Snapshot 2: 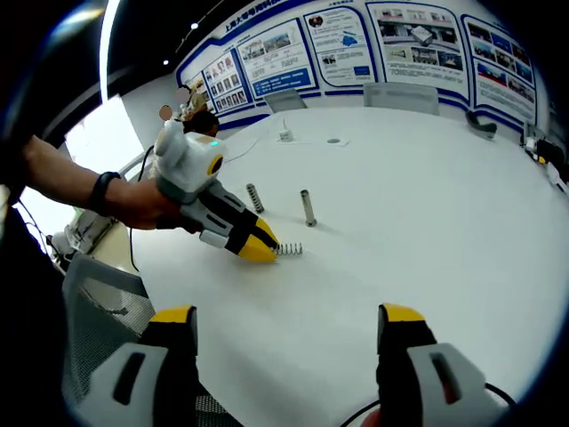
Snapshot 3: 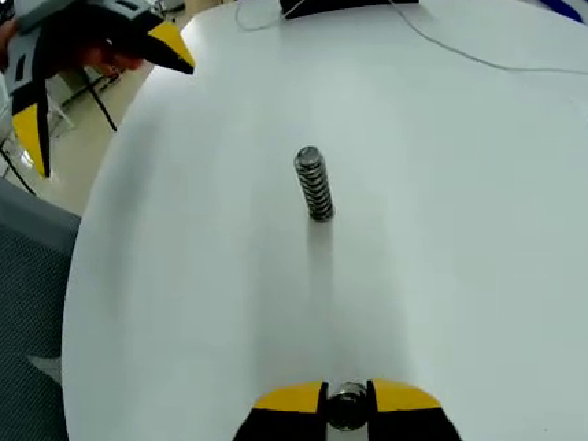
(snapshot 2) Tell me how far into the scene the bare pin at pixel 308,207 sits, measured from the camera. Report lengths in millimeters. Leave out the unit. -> 259
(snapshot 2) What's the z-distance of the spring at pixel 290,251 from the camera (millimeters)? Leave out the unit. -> 250
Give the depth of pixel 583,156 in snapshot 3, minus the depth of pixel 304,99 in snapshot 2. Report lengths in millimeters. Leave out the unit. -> -1957
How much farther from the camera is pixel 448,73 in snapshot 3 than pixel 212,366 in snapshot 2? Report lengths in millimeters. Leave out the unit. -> 91
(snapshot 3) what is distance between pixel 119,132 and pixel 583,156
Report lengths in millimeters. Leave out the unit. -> 515
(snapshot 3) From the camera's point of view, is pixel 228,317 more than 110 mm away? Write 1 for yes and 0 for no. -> 1
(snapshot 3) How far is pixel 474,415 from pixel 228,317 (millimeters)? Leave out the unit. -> 158
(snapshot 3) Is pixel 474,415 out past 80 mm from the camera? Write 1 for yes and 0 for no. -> 1
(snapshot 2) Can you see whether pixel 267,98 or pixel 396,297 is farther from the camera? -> pixel 267,98
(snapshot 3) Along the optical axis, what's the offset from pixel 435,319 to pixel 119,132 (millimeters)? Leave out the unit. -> 168
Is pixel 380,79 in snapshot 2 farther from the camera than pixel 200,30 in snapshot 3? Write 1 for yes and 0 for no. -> 1
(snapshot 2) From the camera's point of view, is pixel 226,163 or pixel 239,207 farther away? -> pixel 226,163
